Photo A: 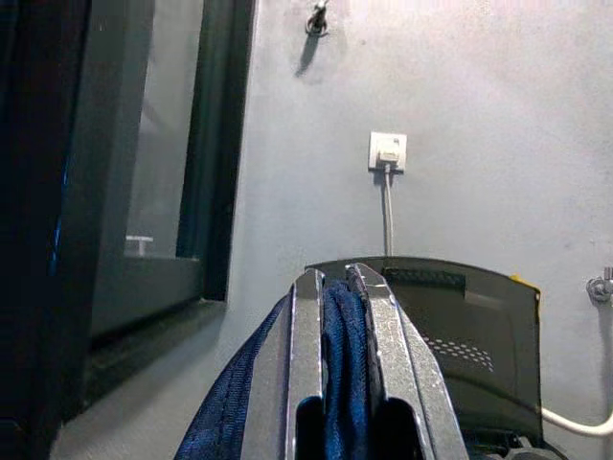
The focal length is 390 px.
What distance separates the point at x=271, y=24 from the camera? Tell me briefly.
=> Somewhere near 38.9 inches.
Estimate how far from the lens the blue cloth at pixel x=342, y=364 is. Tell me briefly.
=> Approximately 3.1 inches.
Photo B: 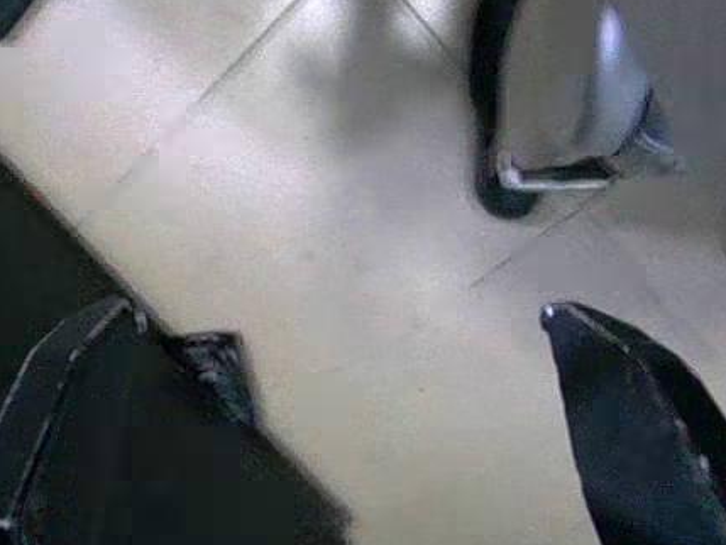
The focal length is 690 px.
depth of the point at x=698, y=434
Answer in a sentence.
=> That's 3.2 inches.
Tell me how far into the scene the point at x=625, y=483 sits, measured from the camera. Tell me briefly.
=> Somewhere near 3.6 inches.
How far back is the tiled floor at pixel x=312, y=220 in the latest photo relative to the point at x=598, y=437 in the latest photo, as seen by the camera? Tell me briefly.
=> Close to 21.6 inches.
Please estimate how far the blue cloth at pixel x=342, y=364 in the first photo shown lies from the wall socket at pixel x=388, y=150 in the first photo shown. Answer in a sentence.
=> The distance is about 34.7 inches.
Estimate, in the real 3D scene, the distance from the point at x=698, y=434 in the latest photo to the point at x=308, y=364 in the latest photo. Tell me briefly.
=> Roughly 25.1 inches in a straight line.
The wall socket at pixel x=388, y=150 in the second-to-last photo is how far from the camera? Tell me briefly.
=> About 36.0 inches.
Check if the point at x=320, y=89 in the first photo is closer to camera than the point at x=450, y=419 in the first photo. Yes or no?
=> No.
